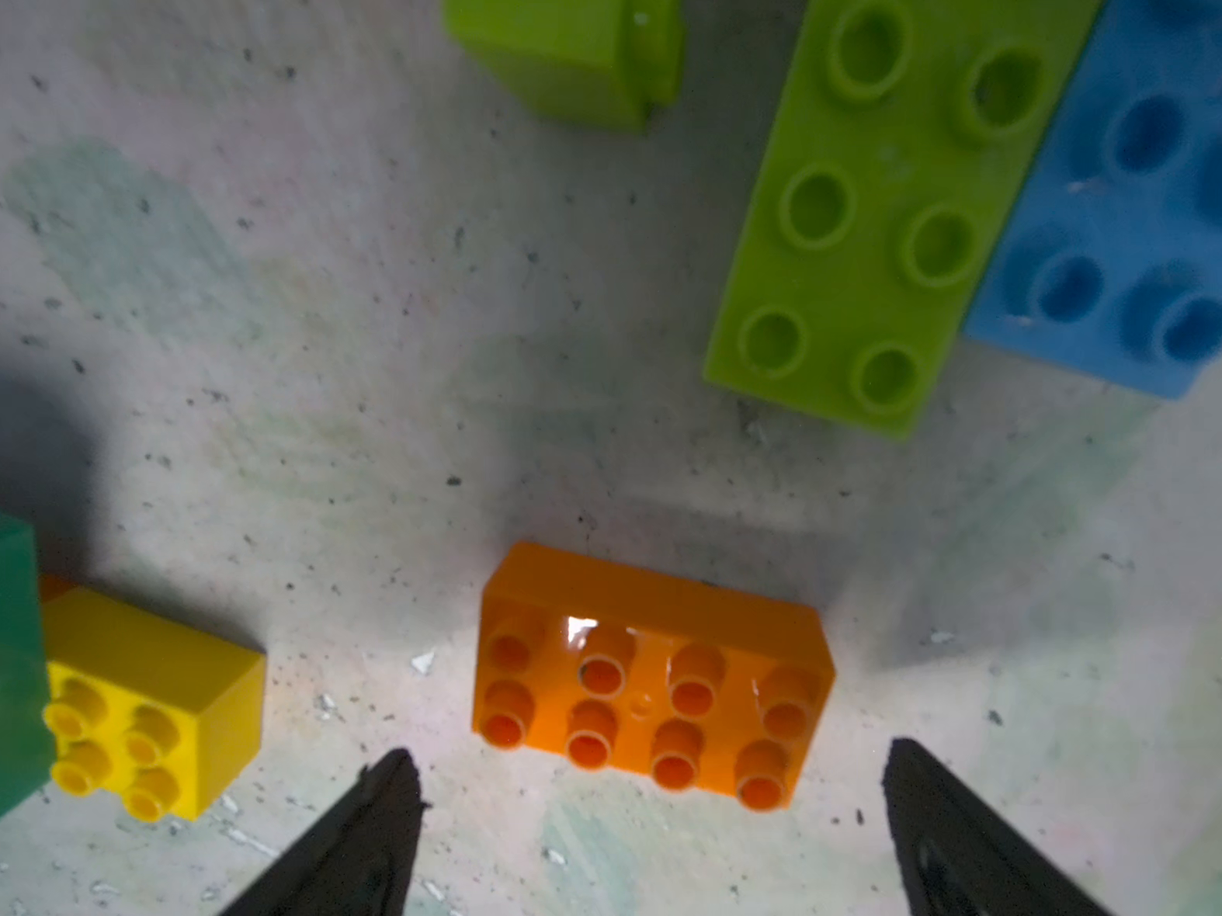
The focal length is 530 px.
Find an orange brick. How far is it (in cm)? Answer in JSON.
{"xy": [640, 671], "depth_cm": 9.5}
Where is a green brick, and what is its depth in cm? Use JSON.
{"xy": [930, 73], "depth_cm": 6.2}
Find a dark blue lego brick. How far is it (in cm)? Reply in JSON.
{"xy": [1220, 83], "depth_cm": 5.9}
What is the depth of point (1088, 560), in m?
0.099
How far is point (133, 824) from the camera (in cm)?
15.7
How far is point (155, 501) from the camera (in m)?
0.121
